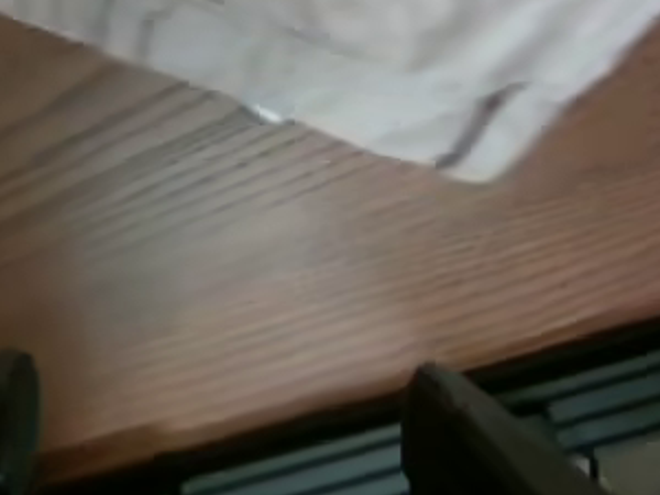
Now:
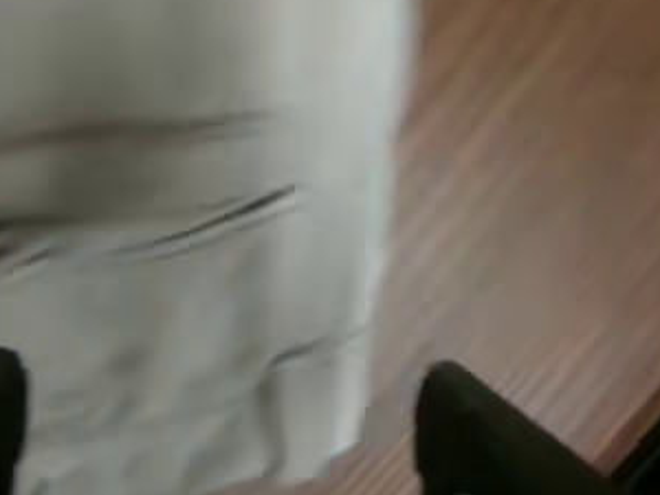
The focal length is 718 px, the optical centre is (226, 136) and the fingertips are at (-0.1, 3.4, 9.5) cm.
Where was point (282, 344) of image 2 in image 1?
[538, 73]
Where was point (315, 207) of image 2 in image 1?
out of view
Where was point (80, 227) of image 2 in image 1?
out of view
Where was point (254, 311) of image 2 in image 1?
[549, 37]
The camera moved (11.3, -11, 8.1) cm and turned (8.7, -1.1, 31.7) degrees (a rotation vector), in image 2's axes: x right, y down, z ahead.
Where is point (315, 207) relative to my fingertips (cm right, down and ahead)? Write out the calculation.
Same point in image 1: out of view, so can't triangulate
Depth ≈ 19.6 cm
Right of the camera = (x - centre x) · depth / focal length = (315 - 226) · 19.6 / 718 = 2.4 cm
Down from the camera = (y - centre y) · depth / focal length = (207 - 136) · 19.6 / 718 = 1.9 cm
From the fingertips = (right, down, depth) - fingertips = (2.4, 1.9, 19.6) - (-0.1, 3.4, 9.5) = (2.5, -1.5, 10.1) cm
Between the fingers? no
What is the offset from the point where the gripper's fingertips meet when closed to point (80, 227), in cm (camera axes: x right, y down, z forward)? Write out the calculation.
Same point in image 1: out of view, so can't triangulate
Depth ≈ 18.2 cm
Right of the camera = (x - centre x) · depth / focal length = (80 - 226) · 18.2 / 718 = -3.7 cm
Down from the camera = (y - centre y) · depth / focal length = (227 - 136) · 18.2 / 718 = 2.3 cm
From the fingertips = (right, down, depth) - fingertips = (-3.7, 2.3, 18.2) - (-0.1, 3.4, 9.5) = (-3.6, -1.1, 8.7) cm
Between the fingers? no
